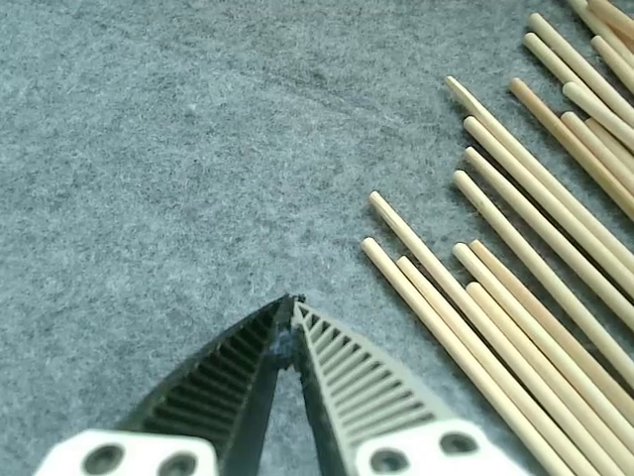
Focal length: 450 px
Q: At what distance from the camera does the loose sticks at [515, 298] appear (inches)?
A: It's 6.1 inches away.
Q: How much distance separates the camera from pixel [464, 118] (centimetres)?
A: Its depth is about 18.9 centimetres.
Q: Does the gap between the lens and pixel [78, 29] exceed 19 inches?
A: no
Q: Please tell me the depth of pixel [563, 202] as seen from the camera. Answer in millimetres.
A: 167 millimetres, roughly.
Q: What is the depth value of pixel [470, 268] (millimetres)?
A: I'd estimate 162 millimetres.
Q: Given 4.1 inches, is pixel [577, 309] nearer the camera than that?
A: no
